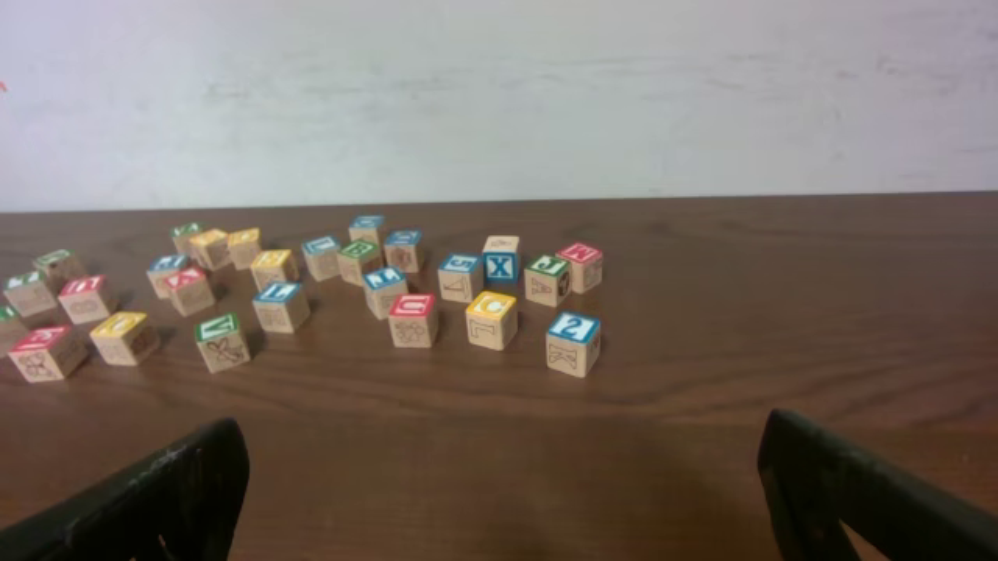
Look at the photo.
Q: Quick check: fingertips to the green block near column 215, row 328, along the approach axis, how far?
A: 25.5 cm
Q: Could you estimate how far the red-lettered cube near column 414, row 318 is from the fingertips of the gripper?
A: 28.5 cm
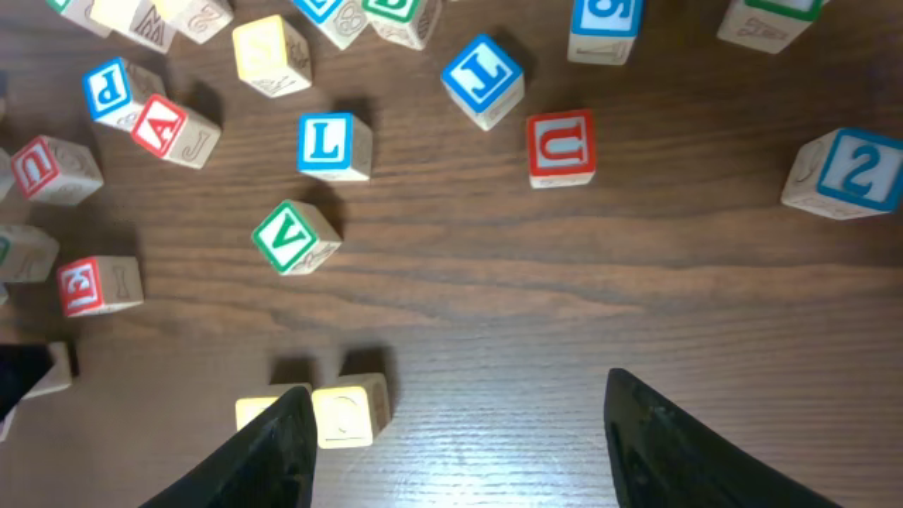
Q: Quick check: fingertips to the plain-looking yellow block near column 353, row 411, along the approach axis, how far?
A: 10.3 cm
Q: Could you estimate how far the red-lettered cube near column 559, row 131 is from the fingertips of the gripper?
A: 15.9 cm
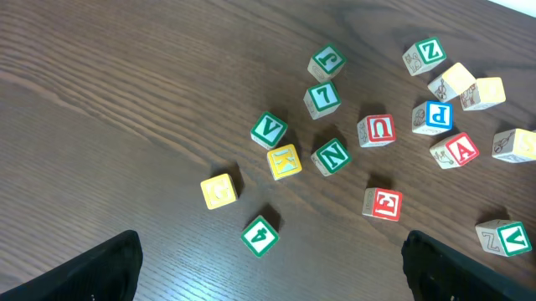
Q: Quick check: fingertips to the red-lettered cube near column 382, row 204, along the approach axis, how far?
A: 15.9 cm
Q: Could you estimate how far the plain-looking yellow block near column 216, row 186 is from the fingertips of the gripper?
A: 19.4 cm
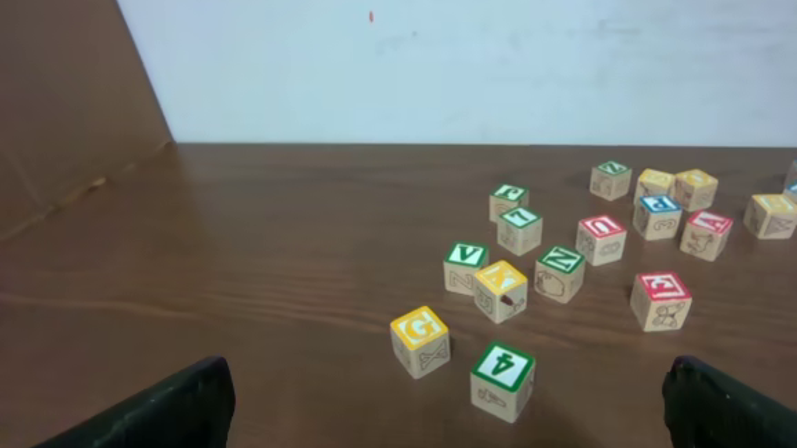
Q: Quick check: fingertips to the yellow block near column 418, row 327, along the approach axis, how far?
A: 16.8 cm
